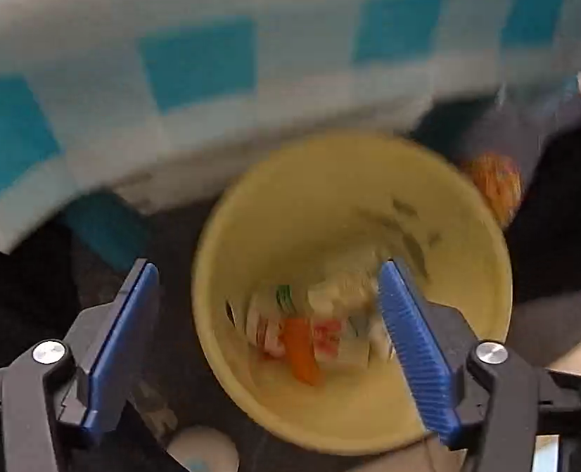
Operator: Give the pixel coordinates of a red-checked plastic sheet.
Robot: This image doesn't seem to have a red-checked plastic sheet in it.
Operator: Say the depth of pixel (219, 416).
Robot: 48.5 cm.
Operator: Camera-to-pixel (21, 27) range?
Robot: 13.7 cm.
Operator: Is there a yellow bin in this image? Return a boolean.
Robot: True
